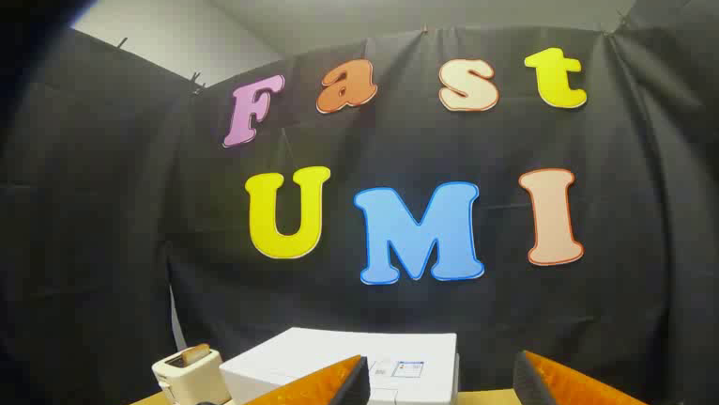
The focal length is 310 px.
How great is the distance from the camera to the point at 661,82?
481 millimetres

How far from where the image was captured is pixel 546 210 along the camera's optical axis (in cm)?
67.9

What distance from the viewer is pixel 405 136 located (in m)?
0.864

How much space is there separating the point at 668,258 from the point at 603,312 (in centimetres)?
23.8

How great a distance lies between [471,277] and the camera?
0.717m

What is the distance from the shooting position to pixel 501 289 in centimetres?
68.2

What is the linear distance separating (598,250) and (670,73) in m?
0.658

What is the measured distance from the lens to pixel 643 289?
48.3 centimetres

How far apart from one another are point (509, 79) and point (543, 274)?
67.9 centimetres

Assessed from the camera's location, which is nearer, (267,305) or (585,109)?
(585,109)

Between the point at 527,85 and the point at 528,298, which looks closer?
the point at 528,298

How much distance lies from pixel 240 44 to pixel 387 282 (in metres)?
2.345

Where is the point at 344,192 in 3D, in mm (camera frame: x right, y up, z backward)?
(-46, 35, -893)

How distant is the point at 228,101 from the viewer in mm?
1170

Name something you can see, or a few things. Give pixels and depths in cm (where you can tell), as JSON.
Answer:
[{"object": "toaster", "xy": [189, 377]}, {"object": "microwave", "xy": [397, 398], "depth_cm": 32.3}]

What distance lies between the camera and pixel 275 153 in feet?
3.338

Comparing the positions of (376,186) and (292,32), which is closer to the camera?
(376,186)

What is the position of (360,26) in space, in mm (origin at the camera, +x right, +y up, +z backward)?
(-97, 1458, -1902)
